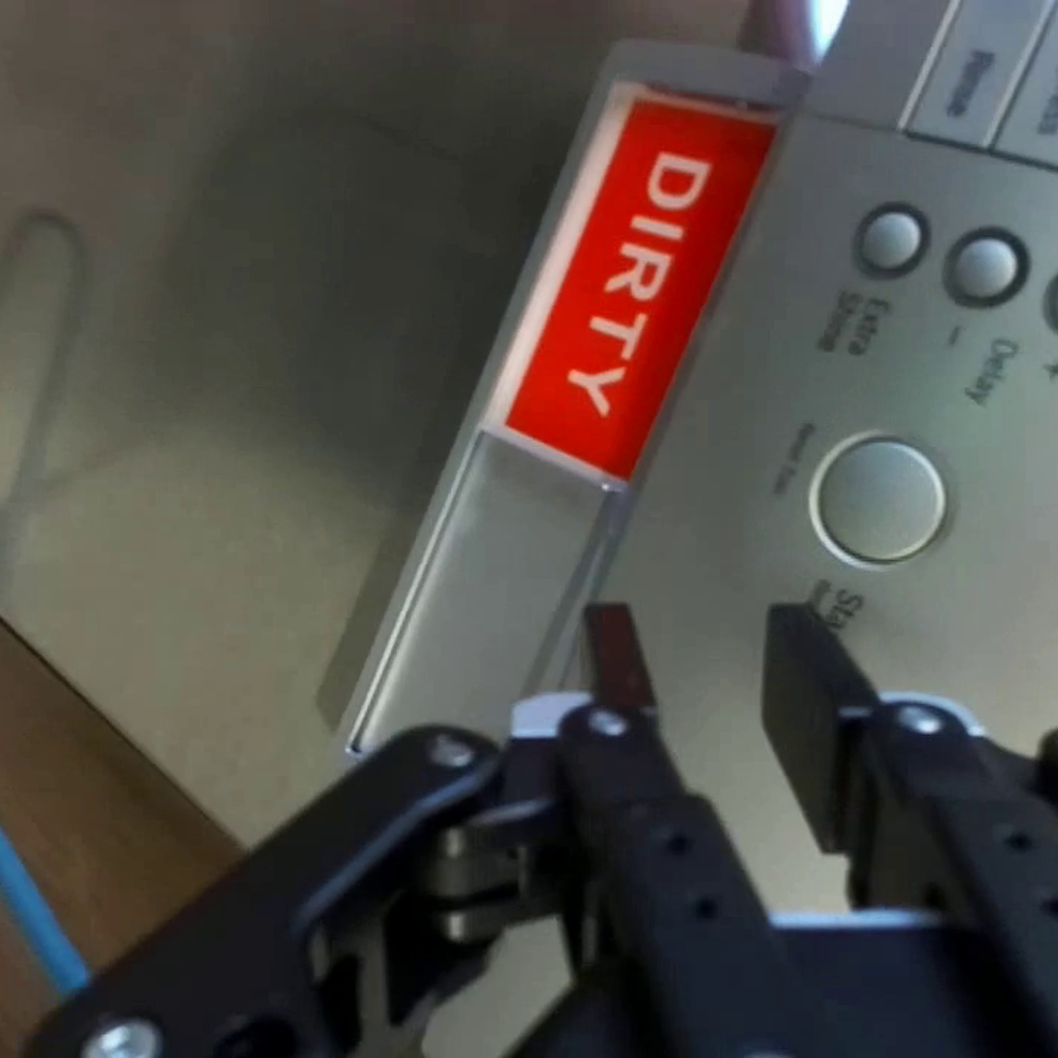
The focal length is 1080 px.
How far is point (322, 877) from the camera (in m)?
0.099
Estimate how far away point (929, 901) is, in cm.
10.4
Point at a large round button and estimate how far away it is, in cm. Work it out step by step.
Position in the image: (877, 487)
Endpoints: (820, 530), (936, 473)
Apparent span = √((936 − 820)² + (530 − 473)²) = 129 px
Physical span ≈ 2.2 cm
Distance from the camera = focal length × physical span ÷ apparent span = 1080 × 2.2 ÷ 129 = 18.4 cm
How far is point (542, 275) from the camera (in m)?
0.247
